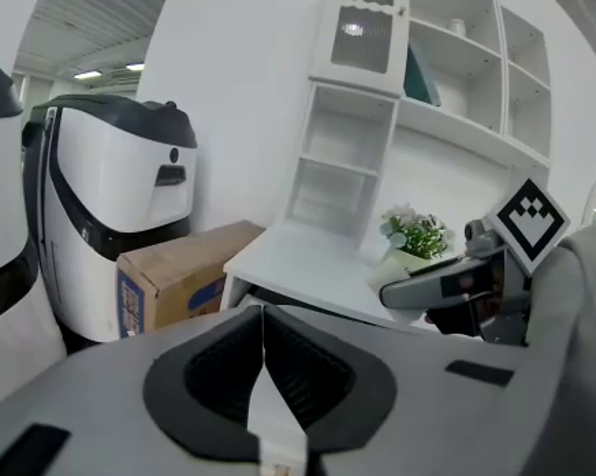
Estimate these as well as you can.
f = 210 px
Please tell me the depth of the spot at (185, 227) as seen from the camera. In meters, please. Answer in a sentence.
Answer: It's 0.781 m away.
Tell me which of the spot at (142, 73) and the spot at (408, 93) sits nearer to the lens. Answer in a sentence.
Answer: That's the spot at (408, 93).
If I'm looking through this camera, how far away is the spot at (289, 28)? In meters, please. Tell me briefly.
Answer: 0.677 m from the camera.
